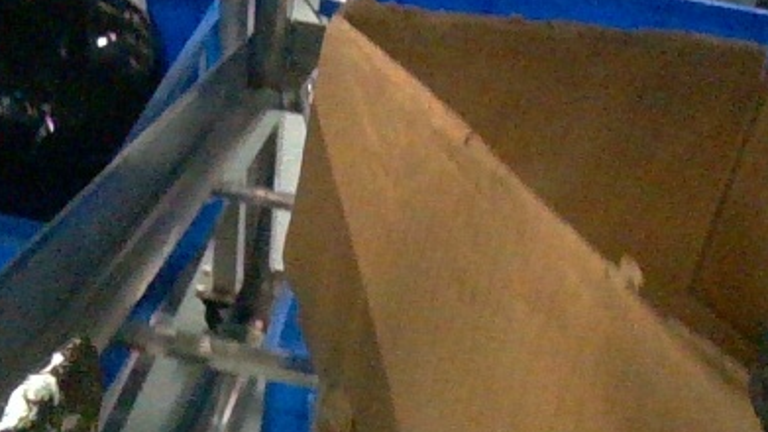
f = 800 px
Measured only along the gripper's pointing direction, how far away from the fingertips is the box located at 568,340 in cm? Leave out the unit. Answer: 8.3
Say whether the arm needs to shift left or right to align with the box located at 568,340. Answer: right
